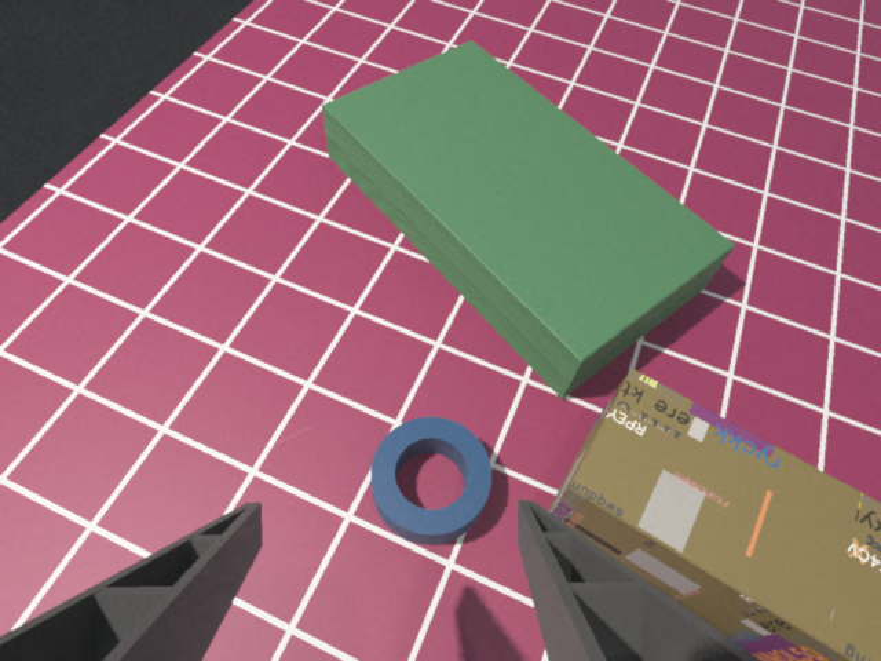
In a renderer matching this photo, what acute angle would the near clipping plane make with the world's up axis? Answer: 58 degrees
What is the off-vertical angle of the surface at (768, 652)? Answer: 0 degrees
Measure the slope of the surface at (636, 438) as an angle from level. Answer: 0 degrees
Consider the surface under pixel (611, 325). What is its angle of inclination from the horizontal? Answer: 1 degree
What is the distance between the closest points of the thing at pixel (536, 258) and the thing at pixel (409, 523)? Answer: 54 millimeters
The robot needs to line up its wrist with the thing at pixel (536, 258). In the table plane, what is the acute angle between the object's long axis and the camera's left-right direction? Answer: 51 degrees
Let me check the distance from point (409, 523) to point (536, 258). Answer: 141 millimeters
